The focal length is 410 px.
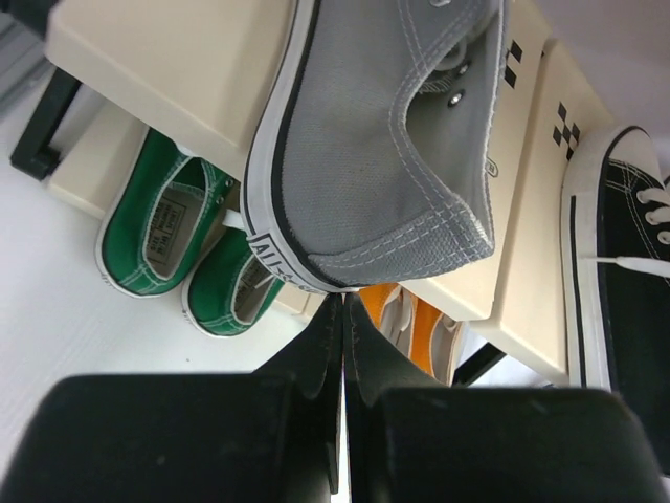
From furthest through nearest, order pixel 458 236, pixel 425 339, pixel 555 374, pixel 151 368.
pixel 425 339
pixel 151 368
pixel 555 374
pixel 458 236

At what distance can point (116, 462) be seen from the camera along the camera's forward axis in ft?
0.100

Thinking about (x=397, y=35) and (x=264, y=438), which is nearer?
(x=264, y=438)

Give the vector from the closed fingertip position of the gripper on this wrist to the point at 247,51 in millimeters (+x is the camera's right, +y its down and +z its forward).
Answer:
(-36, -96, 6)

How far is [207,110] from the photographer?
0.472ft

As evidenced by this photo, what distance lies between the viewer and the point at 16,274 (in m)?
0.290

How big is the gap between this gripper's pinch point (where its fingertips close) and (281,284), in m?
0.184

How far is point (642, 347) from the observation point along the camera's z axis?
0.808 ft

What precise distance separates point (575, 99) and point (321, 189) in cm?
30.0

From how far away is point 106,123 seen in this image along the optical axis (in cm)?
30.8

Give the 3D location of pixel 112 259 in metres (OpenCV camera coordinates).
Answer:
(-0.150, 0.005, 0.268)

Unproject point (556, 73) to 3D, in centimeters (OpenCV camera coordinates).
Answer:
(16.7, -13.8, 31.3)

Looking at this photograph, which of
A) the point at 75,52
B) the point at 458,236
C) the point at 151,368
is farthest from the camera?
the point at 151,368

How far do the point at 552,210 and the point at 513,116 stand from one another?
0.072m

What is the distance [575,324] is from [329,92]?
0.760 ft

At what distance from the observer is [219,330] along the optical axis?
0.958 feet

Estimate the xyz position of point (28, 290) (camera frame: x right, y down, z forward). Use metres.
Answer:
(-0.226, 0.028, 0.294)

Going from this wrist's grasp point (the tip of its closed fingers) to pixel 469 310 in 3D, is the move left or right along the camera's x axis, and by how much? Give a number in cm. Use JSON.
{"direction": "right", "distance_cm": 6.9}

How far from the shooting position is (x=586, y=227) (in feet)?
0.914

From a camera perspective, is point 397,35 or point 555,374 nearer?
point 397,35

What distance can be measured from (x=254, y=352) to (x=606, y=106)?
39.3 cm

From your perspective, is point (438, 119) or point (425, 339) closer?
point (438, 119)

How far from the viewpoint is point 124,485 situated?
0.096ft

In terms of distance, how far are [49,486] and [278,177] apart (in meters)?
0.109

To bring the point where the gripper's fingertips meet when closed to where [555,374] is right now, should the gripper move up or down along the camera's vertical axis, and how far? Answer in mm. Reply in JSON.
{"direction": "down", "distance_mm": 62}

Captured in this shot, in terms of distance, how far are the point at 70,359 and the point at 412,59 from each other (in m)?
0.318

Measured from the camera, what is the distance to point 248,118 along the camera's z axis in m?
0.153
